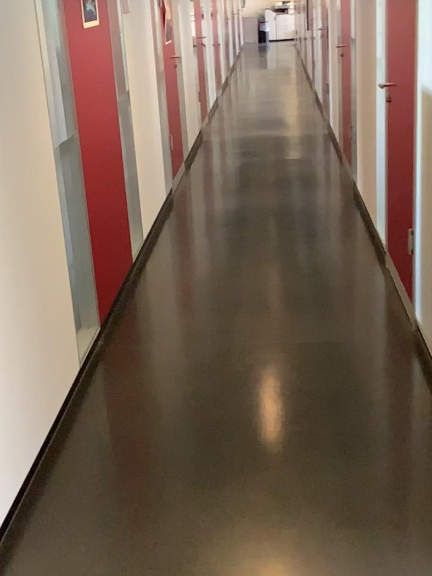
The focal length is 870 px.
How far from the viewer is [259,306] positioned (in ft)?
14.9

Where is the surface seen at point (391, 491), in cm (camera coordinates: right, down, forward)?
(57, 66, 285)

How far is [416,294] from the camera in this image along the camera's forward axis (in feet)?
13.3

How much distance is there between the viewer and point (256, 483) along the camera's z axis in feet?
9.68

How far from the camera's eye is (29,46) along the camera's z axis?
10.5ft

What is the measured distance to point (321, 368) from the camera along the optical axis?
379 centimetres

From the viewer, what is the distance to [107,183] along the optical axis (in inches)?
182

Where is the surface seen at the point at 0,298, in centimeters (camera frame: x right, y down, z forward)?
(-67, 3, 274)

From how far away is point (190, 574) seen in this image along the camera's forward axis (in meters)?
2.51

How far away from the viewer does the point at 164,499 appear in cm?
288

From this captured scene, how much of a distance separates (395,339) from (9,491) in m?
1.98

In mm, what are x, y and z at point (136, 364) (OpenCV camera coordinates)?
(-360, 343, 3969)

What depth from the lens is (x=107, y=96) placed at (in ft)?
15.2
